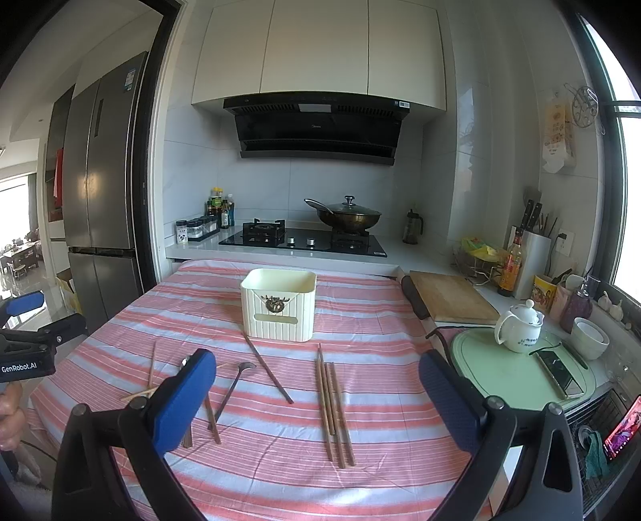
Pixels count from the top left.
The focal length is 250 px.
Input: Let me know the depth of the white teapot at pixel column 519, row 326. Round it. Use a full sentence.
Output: Relative to the camera, the white teapot at pixel column 519, row 326 sits at a depth of 14 inches.
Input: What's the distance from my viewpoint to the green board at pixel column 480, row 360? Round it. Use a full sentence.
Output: Looking through the camera, the green board at pixel column 480, row 360 is about 15 inches away.
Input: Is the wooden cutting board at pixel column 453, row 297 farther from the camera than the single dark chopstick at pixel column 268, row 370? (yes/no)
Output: Yes.
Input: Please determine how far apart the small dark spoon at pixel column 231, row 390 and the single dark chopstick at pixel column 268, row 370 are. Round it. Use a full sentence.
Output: Measured in 3D, the distance from the small dark spoon at pixel column 231, row 390 to the single dark chopstick at pixel column 268, row 370 is 3 inches.
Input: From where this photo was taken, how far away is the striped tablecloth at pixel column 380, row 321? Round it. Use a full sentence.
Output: The camera sees the striped tablecloth at pixel column 380, row 321 at a depth of 25 inches.
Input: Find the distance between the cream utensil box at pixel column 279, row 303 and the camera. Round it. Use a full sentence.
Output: The distance from the camera to the cream utensil box at pixel column 279, row 303 is 20 inches.
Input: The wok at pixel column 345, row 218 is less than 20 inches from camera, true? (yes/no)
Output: No.
